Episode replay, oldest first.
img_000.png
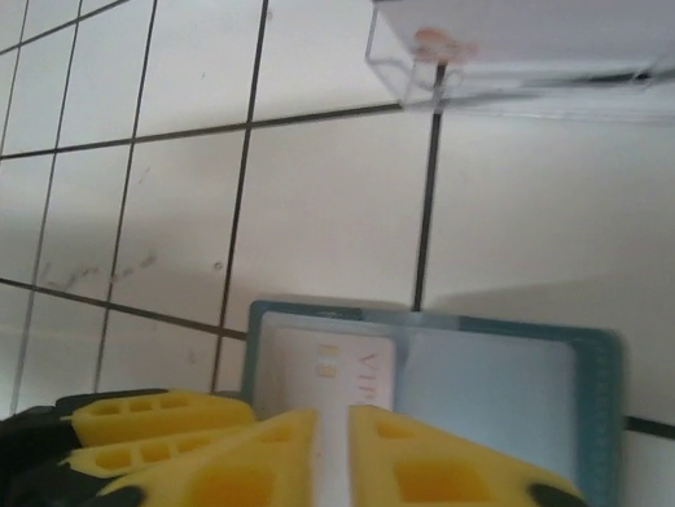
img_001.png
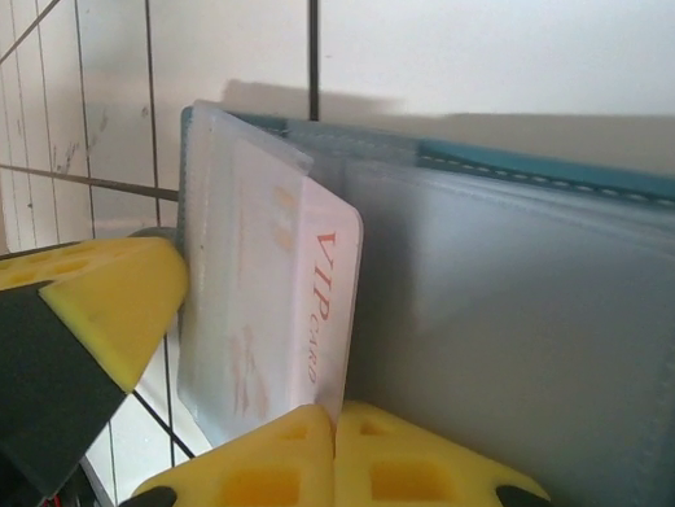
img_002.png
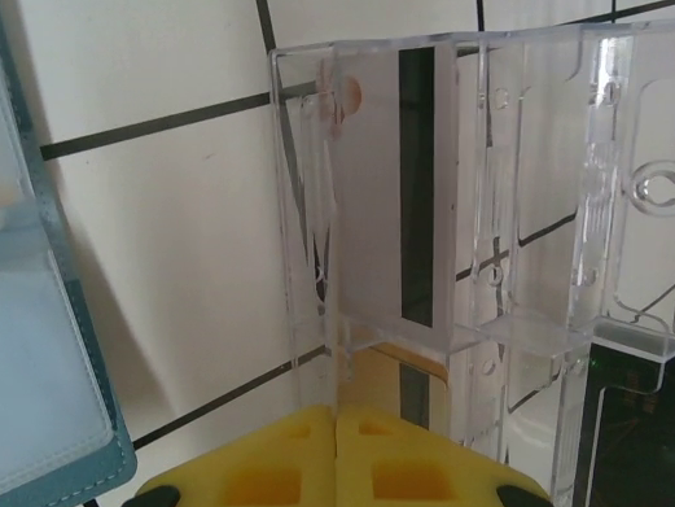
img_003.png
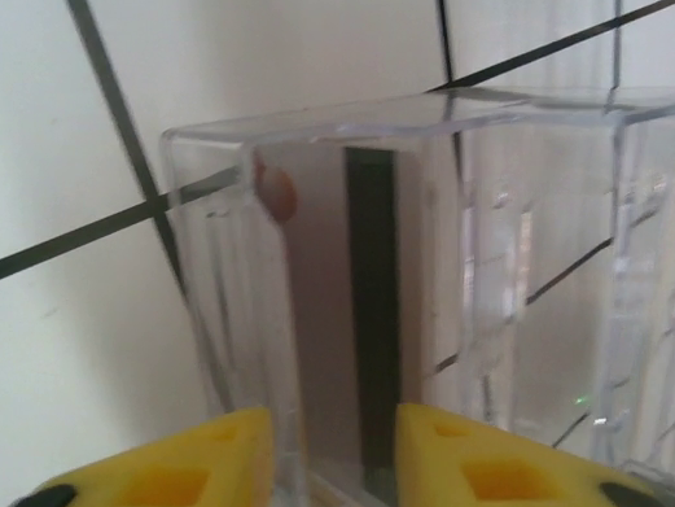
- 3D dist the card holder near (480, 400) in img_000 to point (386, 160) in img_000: 4 inches.
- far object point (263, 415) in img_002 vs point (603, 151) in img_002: Point (603, 151) in img_002.
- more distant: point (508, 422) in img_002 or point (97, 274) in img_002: Point (508, 422) in img_002.
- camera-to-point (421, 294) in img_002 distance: 7 inches.
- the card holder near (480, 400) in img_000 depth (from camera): 6 inches.
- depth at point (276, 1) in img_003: 5 inches.
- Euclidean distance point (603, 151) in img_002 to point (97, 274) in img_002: 10 inches.
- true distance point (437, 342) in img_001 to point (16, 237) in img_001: 23 inches.
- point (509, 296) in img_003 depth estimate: 8 inches.
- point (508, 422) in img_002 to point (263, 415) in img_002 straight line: 6 inches.
